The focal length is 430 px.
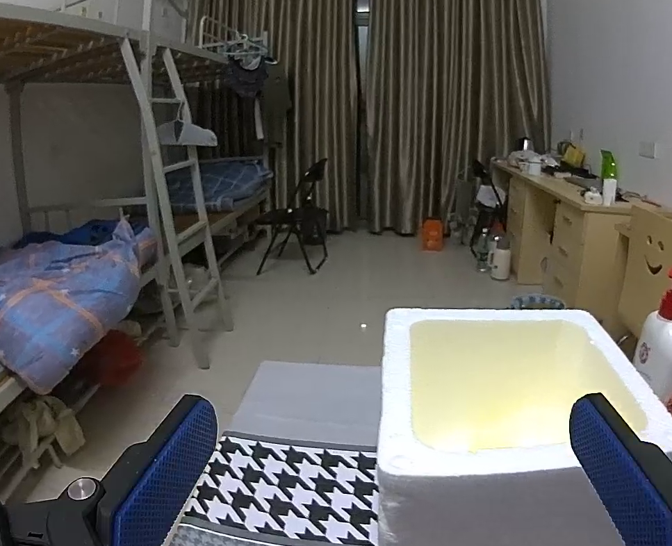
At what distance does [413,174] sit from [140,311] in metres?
2.513

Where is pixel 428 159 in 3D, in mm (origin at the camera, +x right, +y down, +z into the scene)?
(797, -1001, 3609)

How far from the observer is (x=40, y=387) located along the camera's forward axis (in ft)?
3.228

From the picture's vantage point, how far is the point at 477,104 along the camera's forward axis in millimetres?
3401

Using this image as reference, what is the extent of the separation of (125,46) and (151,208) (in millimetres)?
736

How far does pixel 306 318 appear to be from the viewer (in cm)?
233.9

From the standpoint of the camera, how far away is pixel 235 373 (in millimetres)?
1854

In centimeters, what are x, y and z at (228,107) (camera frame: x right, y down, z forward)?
(-101.4, -150.4, 364.7)

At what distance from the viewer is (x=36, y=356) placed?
0.955 meters

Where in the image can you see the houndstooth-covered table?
(283,483)

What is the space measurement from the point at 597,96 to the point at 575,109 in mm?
378

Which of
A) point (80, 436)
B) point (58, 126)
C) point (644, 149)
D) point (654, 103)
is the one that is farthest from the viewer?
point (58, 126)

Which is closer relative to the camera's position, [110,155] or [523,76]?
[110,155]

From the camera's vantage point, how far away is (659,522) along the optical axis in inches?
2.08

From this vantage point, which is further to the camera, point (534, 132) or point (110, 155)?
point (534, 132)

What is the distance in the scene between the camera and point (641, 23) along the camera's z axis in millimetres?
1638

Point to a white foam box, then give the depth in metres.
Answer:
(493, 539), 0.191 metres

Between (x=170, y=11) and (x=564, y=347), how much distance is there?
415.6 cm

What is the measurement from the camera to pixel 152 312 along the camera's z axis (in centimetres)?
219.6
